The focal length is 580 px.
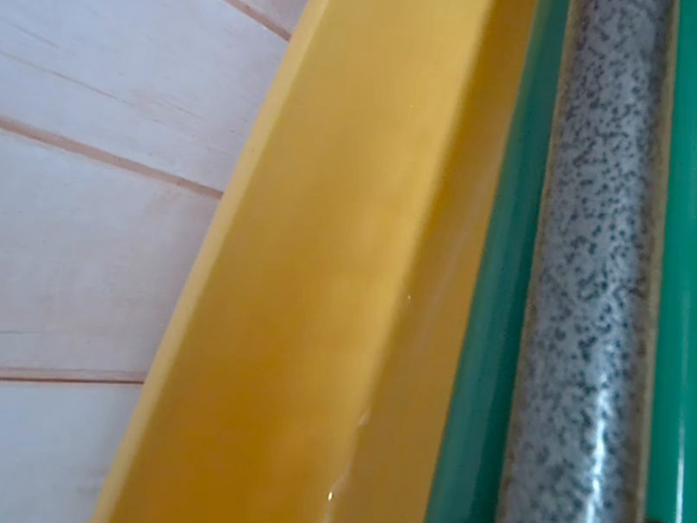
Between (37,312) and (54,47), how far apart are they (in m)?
0.081

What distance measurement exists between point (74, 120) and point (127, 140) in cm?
1.7

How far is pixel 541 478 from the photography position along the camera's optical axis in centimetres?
7.2

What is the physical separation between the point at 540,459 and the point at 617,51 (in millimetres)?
59

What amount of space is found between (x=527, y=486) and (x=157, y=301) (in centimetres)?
20.4

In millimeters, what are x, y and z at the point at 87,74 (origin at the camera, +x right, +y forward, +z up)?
(-77, 214, 56)

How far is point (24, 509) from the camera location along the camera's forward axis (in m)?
0.252

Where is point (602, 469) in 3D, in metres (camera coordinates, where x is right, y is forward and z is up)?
(0.032, 0.069, -0.025)

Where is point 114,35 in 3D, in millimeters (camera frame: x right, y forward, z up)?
(-71, 214, 69)

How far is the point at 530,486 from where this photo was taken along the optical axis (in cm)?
7.2

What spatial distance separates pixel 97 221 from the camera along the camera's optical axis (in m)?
0.231

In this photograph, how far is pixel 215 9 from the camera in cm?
22.9

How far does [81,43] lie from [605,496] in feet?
0.659

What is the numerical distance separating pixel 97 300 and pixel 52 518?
79mm

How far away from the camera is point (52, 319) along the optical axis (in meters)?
0.235

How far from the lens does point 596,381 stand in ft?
0.234

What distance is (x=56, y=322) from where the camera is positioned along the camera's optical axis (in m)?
0.236

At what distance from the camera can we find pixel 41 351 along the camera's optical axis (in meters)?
0.236
